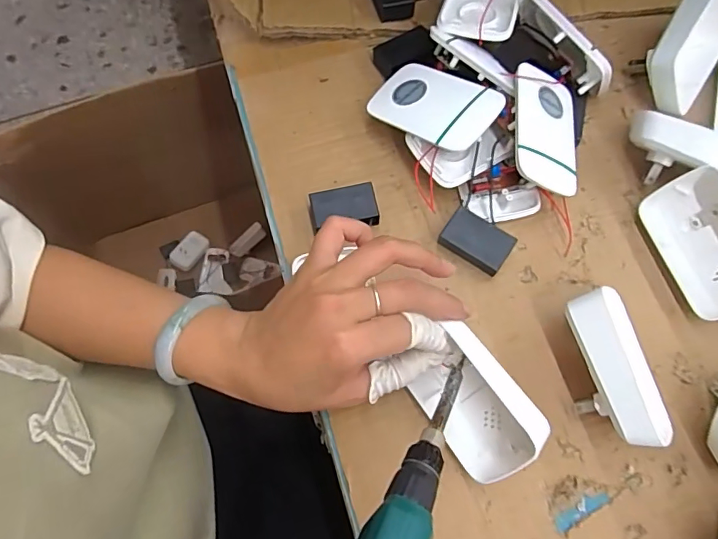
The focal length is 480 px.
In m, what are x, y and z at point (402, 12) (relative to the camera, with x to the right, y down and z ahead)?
(0.037, -0.220, 0.416)

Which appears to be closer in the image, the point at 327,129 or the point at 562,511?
the point at 562,511

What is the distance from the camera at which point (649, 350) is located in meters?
0.336

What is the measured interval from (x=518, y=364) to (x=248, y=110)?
291mm

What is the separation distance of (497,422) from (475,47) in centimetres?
27.4

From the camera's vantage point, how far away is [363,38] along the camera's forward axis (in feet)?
1.383

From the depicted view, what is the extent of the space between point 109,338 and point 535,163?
1.005 ft

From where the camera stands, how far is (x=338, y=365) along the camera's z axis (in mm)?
253

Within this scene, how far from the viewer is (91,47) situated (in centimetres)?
138.6

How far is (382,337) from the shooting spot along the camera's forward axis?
0.847ft

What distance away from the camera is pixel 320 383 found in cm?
26.5

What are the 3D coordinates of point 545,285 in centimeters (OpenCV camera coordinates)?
(13.4, 1.2, 35.2)

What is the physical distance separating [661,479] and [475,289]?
166 millimetres

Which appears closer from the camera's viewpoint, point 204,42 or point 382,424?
point 382,424

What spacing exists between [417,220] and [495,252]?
62 millimetres

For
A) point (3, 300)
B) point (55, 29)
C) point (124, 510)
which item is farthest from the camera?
point (55, 29)

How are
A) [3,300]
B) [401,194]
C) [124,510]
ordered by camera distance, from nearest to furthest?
[124,510] → [3,300] → [401,194]

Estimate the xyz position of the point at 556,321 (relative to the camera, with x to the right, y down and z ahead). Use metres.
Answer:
(0.138, 0.037, 0.342)

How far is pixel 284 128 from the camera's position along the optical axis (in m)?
0.399

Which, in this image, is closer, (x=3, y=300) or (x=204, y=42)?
(x=3, y=300)

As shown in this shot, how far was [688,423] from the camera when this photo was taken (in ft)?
1.052

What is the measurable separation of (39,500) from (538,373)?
11.28 inches

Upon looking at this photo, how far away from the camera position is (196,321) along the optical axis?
0.300 m
